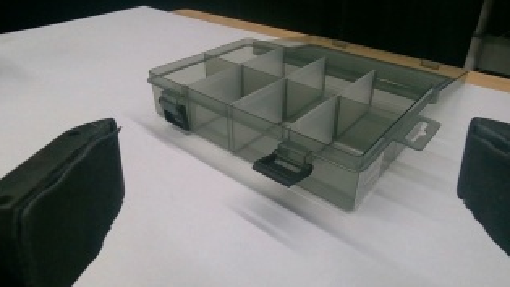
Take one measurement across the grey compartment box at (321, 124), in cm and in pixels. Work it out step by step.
Actual span: about 21.1 cm
Endpoints: (152, 87), (421, 147)
Span in the image = sqrt((421 - 152)^2 + (147 - 87)^2) = 276 px
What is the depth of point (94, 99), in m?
0.34
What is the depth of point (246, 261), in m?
0.18
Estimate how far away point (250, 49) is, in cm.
38.5
